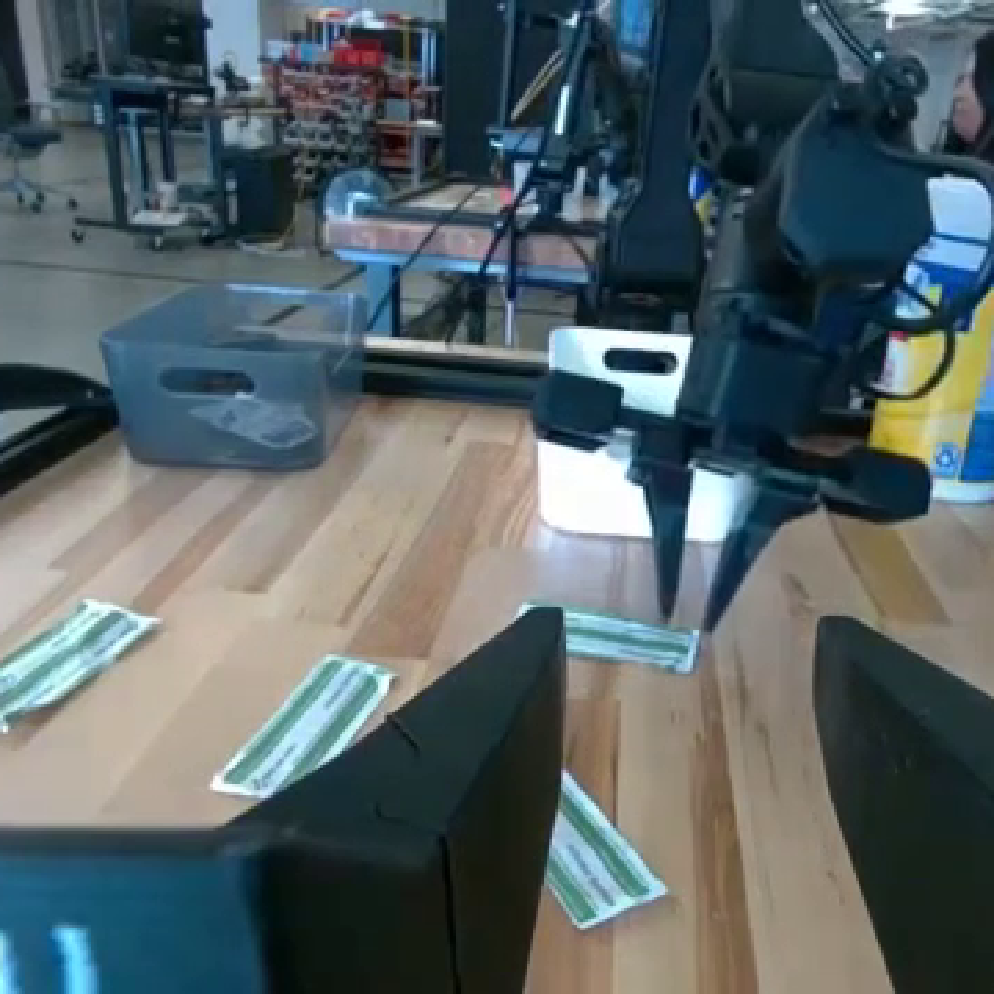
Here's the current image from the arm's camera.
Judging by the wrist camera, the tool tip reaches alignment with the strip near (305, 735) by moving down.
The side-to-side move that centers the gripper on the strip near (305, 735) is 139 millimeters left.
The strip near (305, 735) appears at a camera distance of 355 millimeters.
